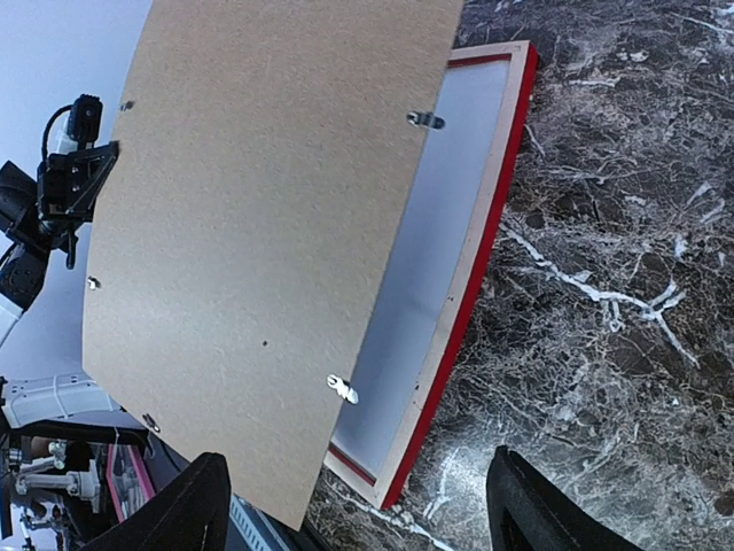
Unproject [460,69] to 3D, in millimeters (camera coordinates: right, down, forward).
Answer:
(105, -210, 352)

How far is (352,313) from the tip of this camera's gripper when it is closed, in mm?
140

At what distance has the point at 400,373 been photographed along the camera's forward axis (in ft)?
1.094

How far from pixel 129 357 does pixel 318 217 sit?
0.236 meters

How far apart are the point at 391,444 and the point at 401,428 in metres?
0.018

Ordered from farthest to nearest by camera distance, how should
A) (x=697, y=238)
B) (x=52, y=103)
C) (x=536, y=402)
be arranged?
(x=52, y=103) > (x=536, y=402) > (x=697, y=238)

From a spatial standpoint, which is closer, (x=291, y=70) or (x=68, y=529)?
(x=291, y=70)

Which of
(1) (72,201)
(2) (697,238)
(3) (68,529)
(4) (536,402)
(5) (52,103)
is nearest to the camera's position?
(2) (697,238)

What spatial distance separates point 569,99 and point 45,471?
1.635 metres

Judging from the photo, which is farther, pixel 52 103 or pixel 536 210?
pixel 52 103

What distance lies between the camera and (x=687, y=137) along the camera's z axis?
19.9 cm

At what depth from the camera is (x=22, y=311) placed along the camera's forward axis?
1.214 ft

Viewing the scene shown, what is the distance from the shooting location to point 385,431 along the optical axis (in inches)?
12.85

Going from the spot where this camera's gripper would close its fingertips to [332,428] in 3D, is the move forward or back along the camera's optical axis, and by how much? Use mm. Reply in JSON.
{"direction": "forward", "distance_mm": 150}

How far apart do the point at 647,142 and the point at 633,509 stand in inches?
9.94

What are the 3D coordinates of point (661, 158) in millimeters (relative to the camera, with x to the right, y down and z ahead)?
(217, -83, 213)

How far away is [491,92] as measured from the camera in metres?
0.321

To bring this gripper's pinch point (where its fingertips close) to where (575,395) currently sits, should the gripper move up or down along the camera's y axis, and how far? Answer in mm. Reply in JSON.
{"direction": "down", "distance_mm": 29}

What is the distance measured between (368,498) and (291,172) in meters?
0.271

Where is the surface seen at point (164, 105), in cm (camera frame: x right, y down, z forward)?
(-16.0, -14.3, 28.0)

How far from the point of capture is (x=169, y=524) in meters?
0.060

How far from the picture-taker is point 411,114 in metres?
0.206

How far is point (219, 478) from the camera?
89 millimetres

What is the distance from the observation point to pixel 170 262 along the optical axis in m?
0.286

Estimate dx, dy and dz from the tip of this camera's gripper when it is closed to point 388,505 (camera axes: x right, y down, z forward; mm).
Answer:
(27, 148, 209)

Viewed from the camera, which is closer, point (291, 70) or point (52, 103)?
point (291, 70)

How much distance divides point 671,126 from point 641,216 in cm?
7.6
